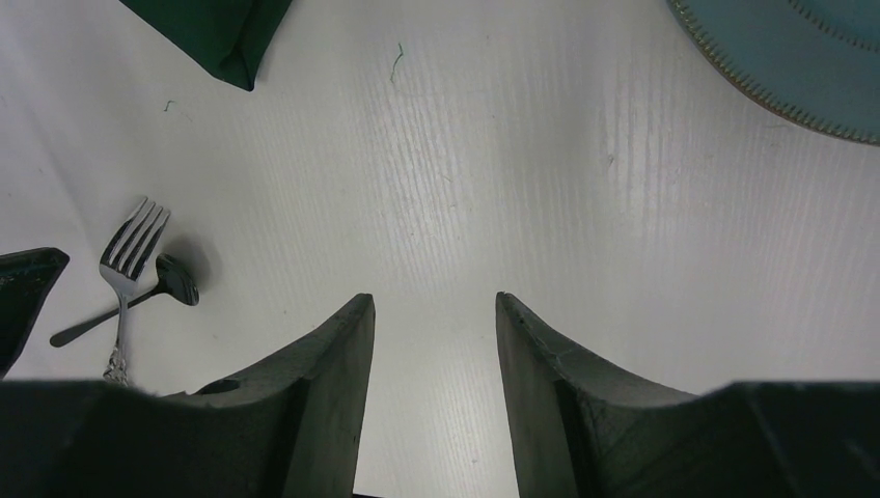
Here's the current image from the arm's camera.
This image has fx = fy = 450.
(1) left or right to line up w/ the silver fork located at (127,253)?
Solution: left
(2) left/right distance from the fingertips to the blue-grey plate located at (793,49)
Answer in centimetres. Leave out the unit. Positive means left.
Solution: -12.2
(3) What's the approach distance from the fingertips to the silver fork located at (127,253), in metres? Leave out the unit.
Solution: 0.094
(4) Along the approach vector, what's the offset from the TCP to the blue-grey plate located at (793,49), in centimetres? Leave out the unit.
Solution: 6.6
